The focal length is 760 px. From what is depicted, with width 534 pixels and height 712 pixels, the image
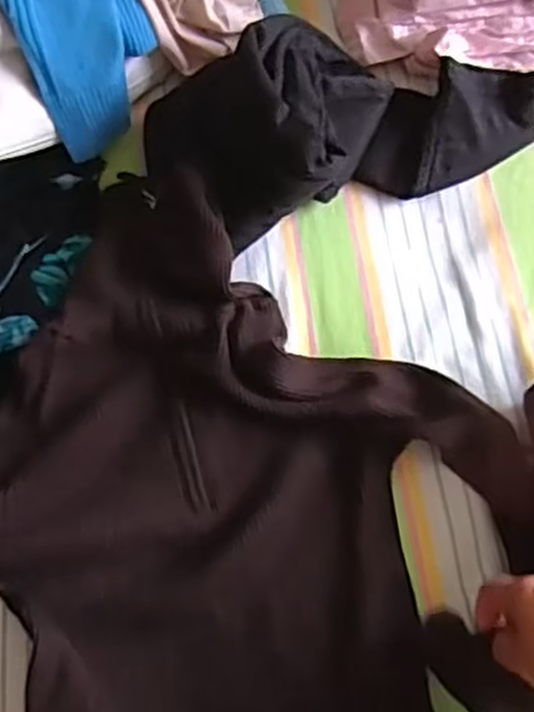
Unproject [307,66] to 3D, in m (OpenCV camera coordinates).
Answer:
(0.037, -0.269, 0.690)

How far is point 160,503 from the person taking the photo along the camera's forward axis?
66.7 centimetres

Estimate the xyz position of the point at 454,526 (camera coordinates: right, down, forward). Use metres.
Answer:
(0.160, 0.144, 0.680)

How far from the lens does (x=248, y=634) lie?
634 millimetres

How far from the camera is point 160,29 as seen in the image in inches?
29.11

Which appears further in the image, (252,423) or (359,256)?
(359,256)

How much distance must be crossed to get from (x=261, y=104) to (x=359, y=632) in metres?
0.439

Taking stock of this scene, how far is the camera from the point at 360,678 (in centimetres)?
61.9

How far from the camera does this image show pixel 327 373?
69.2 cm

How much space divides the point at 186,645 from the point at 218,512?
0.106 m

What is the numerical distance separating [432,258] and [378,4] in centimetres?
29.9

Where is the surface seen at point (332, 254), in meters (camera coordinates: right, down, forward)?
(0.064, -0.102, 0.754)

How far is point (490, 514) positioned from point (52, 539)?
374 millimetres

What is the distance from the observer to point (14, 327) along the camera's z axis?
0.691 meters

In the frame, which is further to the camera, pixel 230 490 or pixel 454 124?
pixel 454 124

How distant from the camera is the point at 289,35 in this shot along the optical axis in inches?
27.39

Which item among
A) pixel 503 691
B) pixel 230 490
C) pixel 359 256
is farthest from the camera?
pixel 359 256

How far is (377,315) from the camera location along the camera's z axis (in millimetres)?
734

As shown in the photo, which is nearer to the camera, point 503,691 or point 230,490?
point 503,691

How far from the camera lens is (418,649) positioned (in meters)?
0.628

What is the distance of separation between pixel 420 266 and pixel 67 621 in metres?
0.452

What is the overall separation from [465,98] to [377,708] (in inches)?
21.85

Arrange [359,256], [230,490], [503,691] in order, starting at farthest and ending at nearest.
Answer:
[359,256], [230,490], [503,691]
